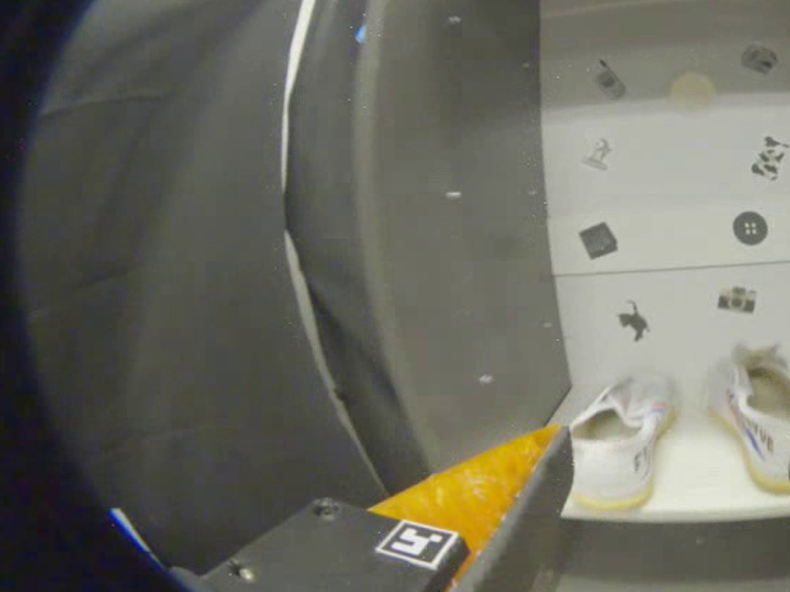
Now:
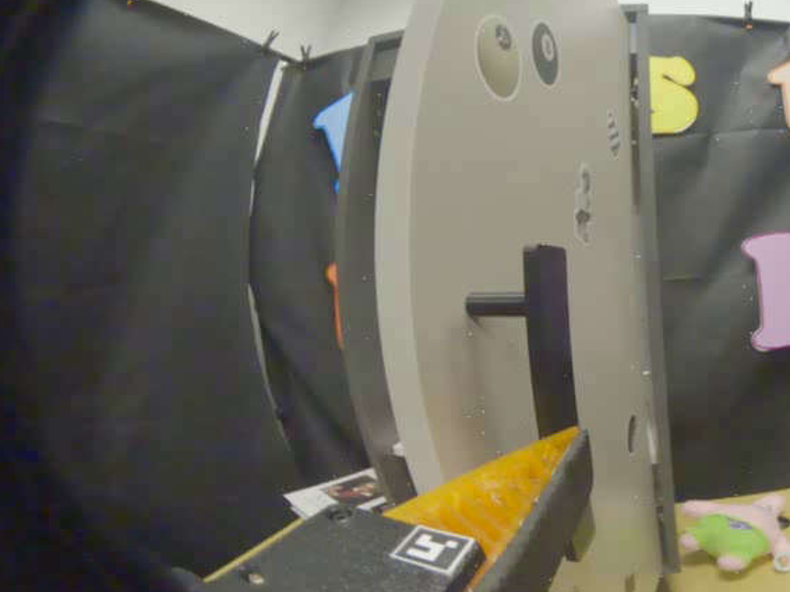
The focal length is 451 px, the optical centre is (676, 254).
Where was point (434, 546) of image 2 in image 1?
on the gripper
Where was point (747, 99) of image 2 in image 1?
out of view
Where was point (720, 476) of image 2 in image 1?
out of view
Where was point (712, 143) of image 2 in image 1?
out of view
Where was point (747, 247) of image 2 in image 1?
out of view
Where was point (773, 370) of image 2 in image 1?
out of view
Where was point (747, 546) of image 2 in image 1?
out of view
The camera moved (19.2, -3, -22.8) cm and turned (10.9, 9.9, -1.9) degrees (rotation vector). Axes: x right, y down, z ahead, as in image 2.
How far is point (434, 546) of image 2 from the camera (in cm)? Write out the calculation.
Match in image 1: it moves with the camera, so can't triangulate
Depth by eye ≈ 6.4 cm
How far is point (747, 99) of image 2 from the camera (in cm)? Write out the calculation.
Match in image 1: out of view, so can't triangulate
Depth by eye ≈ 106.2 cm
